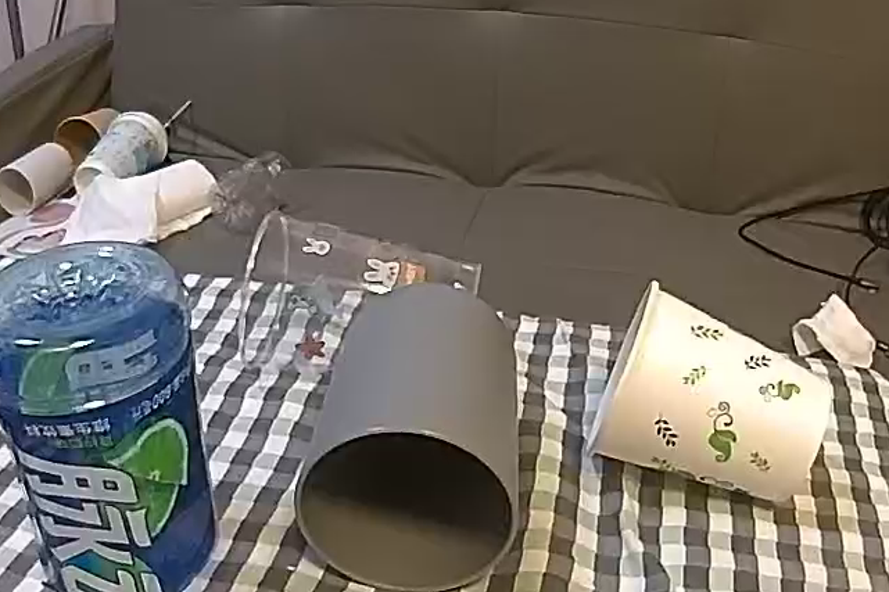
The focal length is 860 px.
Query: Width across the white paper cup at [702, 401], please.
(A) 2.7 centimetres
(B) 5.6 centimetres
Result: B
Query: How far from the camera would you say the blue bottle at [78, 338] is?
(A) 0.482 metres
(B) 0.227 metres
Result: B
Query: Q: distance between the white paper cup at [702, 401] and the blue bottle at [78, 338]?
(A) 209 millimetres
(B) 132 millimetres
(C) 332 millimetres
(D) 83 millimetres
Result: A
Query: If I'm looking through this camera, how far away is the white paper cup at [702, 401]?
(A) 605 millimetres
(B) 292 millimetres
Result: B
